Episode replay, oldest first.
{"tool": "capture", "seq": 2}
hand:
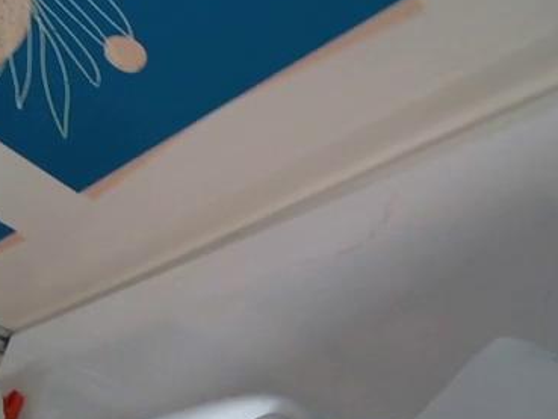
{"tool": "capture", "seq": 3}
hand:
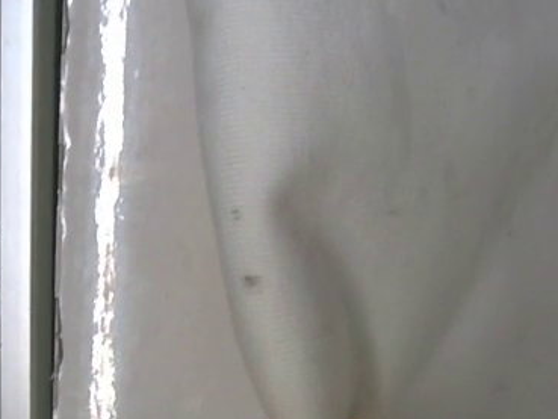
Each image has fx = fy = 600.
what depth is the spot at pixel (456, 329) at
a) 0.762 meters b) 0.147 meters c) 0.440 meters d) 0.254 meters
b
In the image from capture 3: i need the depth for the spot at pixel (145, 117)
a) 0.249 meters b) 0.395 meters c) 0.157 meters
c
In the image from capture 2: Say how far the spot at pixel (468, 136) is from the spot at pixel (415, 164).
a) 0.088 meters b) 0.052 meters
b
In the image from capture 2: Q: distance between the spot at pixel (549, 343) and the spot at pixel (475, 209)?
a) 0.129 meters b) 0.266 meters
a
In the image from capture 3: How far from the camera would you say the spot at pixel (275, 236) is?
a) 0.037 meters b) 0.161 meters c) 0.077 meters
c
